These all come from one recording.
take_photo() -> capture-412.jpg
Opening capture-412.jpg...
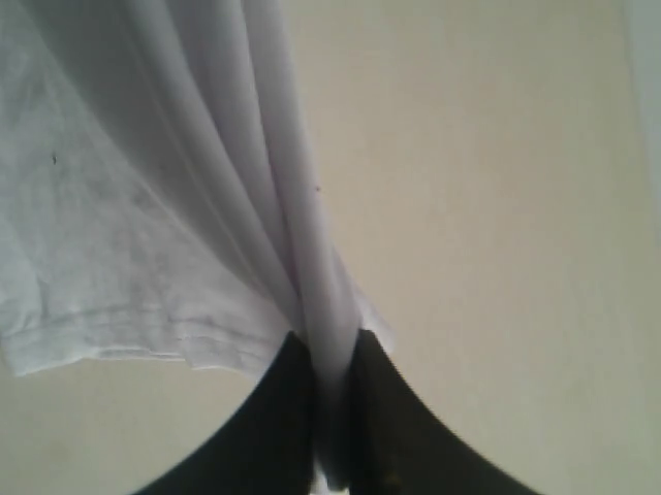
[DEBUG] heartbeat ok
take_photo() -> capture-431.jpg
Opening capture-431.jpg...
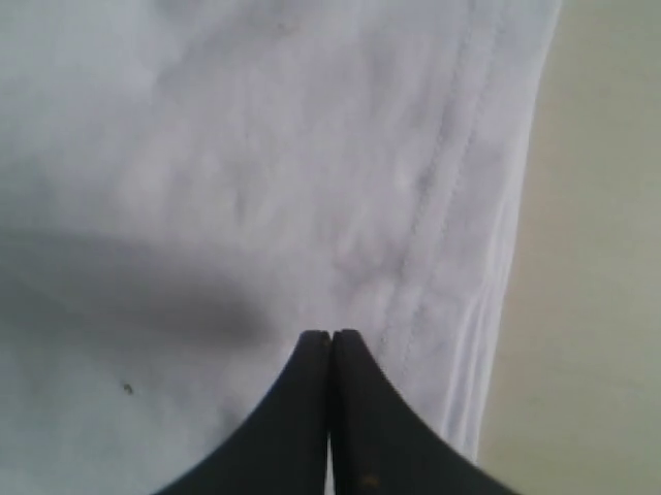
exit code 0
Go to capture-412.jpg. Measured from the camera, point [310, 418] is 8.0 cm away.
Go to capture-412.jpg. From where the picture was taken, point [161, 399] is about 29.2 cm away.
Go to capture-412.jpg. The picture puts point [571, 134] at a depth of 40.0 cm.
